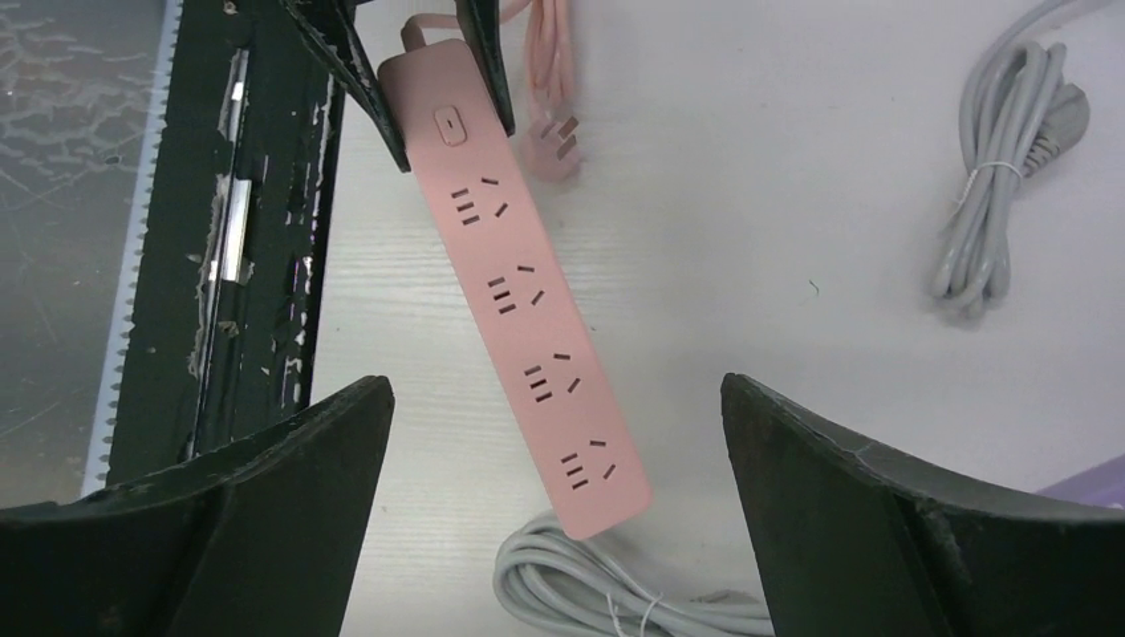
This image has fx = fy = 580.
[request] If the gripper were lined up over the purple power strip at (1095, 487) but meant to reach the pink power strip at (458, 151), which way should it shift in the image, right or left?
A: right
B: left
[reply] B: left
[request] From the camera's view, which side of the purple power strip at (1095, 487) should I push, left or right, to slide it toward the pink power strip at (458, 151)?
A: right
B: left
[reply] A: right
